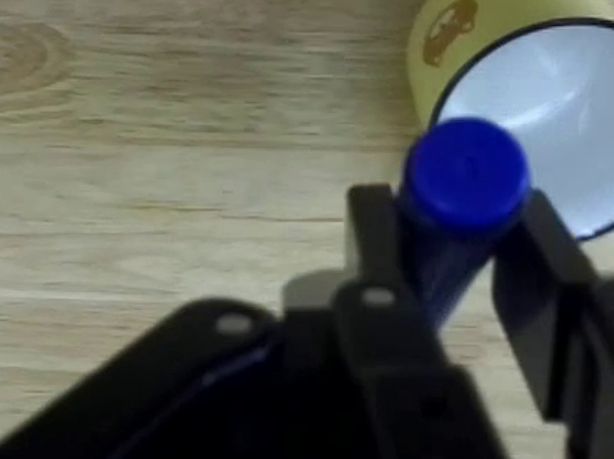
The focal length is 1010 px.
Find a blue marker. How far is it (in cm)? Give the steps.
Location: (465, 174)
Edges: (401, 182), (495, 245)
Span in the image = sqrt((495 - 401)^2 + (245 - 182)^2) = 113 px
Physical span ≈ 1.6 cm
Distance from the camera = focal length * physical span / span in the image = 1010 * 1.6 / 113 = 14.3 cm
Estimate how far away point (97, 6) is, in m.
0.425
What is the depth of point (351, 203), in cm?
15.9
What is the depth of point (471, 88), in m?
0.431
